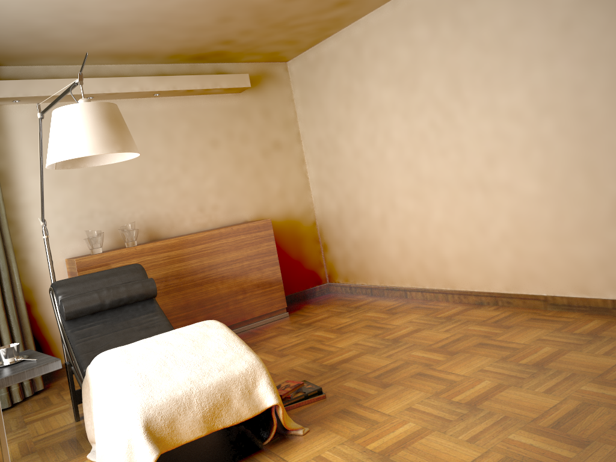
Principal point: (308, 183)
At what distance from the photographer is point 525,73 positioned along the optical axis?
344cm

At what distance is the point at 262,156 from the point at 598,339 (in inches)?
134

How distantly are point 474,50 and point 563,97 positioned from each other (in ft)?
2.43

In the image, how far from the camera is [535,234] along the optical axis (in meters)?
3.54

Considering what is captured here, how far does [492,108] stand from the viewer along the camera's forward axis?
3.68 meters

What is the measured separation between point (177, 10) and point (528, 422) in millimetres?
3213

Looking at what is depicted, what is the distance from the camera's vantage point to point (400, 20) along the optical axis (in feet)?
14.0

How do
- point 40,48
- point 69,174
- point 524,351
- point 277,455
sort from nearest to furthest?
point 277,455, point 524,351, point 40,48, point 69,174

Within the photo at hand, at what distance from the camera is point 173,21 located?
3895 mm

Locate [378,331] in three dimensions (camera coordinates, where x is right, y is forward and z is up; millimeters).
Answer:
(501, 3768, -1054)

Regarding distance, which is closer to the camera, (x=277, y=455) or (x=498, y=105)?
(x=277, y=455)

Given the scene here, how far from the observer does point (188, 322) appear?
4.28 metres

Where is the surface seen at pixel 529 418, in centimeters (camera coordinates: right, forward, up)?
(89, 213, -95)

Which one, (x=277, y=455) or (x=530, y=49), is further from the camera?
(x=530, y=49)

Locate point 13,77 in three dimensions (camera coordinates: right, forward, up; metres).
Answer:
(-2.33, 4.20, 0.84)

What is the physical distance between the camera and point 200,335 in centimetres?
251

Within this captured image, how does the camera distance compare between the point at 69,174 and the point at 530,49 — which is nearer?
the point at 530,49

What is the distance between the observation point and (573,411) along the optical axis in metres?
2.13

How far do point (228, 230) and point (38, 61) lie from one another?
2.02 meters

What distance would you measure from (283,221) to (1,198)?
2.51 meters

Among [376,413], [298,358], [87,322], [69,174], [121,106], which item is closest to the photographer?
[376,413]

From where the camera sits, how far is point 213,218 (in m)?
4.98

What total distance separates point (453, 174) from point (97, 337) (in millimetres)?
2693
